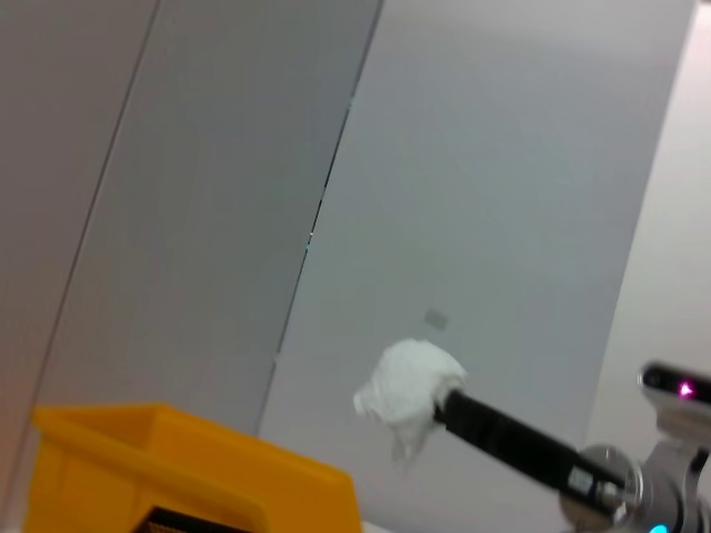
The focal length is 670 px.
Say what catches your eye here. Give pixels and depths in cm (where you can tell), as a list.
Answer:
- trash can [179,472]: 40.3 cm
- paper ball [408,383]

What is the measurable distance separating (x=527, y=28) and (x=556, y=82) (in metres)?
0.086

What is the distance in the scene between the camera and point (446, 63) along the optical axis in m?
0.915

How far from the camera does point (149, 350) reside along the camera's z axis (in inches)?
25.87

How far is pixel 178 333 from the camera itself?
69.4cm

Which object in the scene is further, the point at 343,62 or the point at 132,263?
the point at 343,62

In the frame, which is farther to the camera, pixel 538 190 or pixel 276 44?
pixel 538 190

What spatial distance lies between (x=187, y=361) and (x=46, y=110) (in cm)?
31.7

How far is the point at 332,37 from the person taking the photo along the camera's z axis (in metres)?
0.844

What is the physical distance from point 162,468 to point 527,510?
0.530 metres

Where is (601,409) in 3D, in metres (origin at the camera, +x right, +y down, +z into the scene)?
(0.324, 0.178, 0.872)

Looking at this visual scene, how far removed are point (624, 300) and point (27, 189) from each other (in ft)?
2.365

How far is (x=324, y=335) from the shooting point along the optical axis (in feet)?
2.944

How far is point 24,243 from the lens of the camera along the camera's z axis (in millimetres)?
500

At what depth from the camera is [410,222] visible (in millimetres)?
891

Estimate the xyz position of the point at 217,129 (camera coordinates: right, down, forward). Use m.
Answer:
(-0.130, -0.140, 0.675)

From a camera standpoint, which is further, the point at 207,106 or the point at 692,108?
the point at 692,108

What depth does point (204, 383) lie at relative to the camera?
76.2cm
